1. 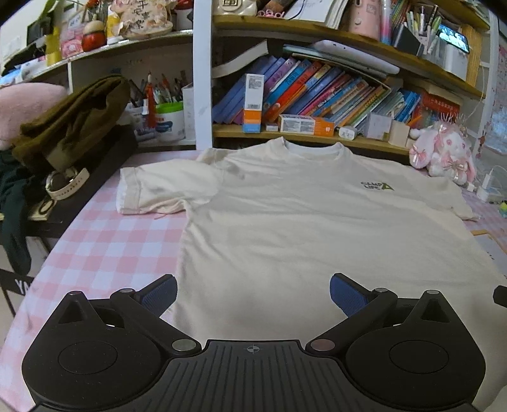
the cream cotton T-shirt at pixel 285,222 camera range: 32.7 centimeters
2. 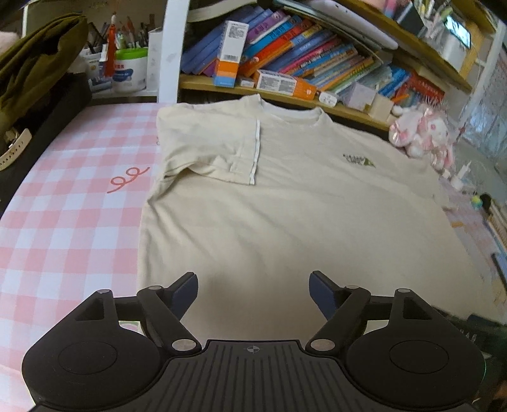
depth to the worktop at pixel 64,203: 20.0 centimeters
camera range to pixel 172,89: 39.7 centimeters
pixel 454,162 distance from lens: 52.9 centimeters
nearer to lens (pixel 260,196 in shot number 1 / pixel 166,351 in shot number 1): pixel 166,351 in shot number 1
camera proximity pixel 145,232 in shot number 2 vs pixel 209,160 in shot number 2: pixel 145,232 in shot number 2
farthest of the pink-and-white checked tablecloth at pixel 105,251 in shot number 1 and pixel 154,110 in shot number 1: pixel 154,110 in shot number 1
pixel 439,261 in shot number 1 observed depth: 26.8 centimeters
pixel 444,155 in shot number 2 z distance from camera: 51.8 centimeters
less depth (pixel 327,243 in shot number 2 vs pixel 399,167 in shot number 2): pixel 327,243 in shot number 2
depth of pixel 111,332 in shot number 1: 5.8 centimeters
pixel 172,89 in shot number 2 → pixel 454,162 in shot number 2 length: 80.7 centimeters
